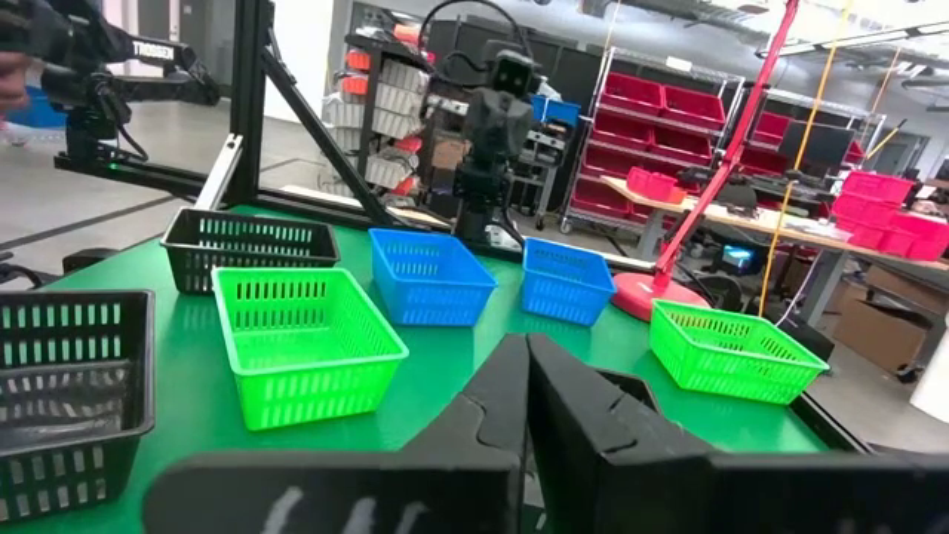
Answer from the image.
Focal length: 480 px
<question>In what sideways direction, relative to this photo, does the black basket @ 77,362 have to be moved to line up with the gripper?</question>
<answer>Right.</answer>
<question>Could you check whether the gripper is right or left of the green basket @ 301,386 in this image?</question>
<answer>Right.</answer>
